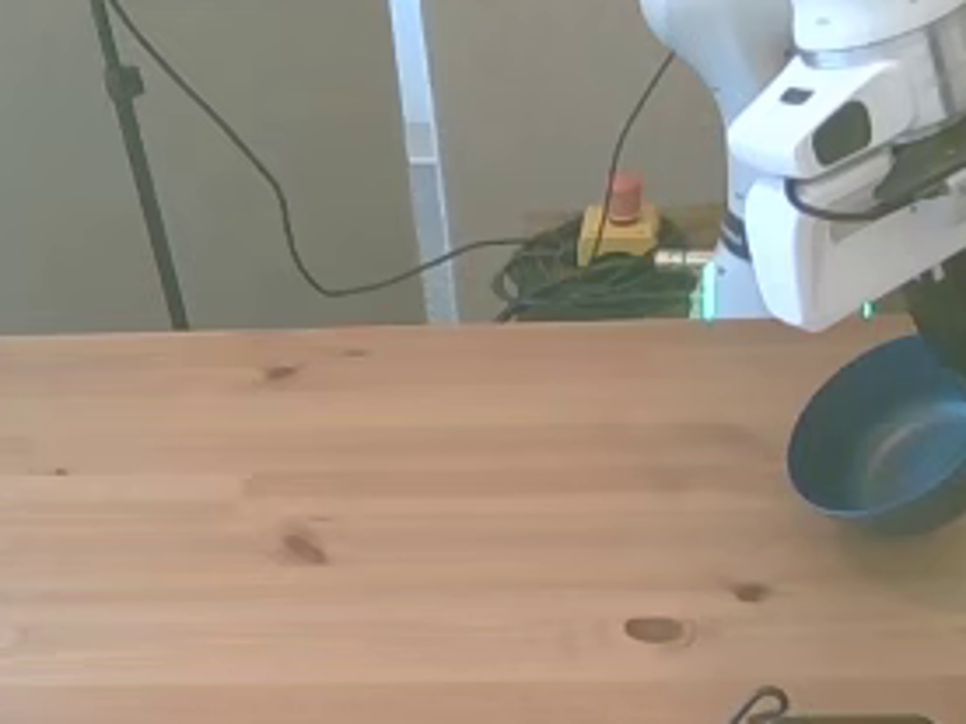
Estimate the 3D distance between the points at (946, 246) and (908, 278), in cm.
2.5
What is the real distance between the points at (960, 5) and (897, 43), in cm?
3.3
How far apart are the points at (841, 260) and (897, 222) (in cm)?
3.5
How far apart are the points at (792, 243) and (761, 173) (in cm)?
3.6
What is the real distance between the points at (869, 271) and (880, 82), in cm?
9.7
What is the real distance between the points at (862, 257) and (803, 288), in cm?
3.7
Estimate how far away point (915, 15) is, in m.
0.614
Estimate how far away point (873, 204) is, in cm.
66.9
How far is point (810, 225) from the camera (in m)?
0.653
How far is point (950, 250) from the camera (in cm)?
69.4
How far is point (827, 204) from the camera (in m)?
0.654
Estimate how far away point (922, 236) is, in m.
0.684
